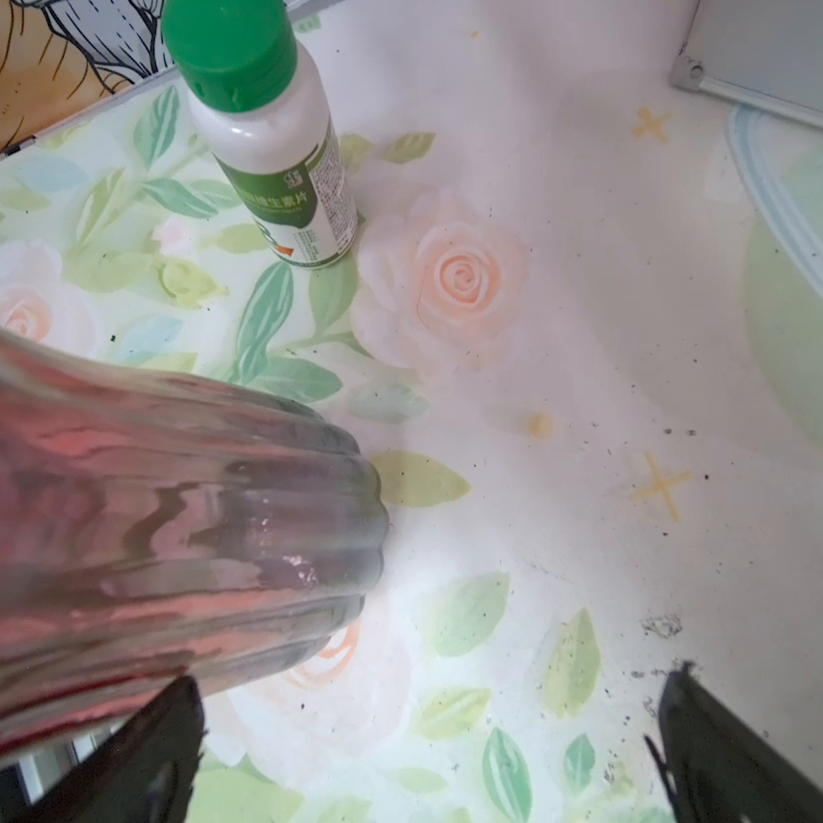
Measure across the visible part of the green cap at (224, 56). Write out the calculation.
Physical span ≈ 4.0 cm
Edges: (171, 56), (297, 56)
Apparent span = 297 - 171 = 126 px
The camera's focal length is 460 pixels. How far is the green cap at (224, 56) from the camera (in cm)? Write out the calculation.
Distance from the camera = focal length · physical span / apparent span = 460 · 4.0 / 126 = 14.6 cm
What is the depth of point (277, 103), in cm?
16.5
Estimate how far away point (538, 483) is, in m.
0.223
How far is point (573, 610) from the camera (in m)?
0.213
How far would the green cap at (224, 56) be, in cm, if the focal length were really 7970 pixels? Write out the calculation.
Distance from the camera = focal length · physical span / apparent span = 7970 · 4.0 / 126 = 253.0 cm
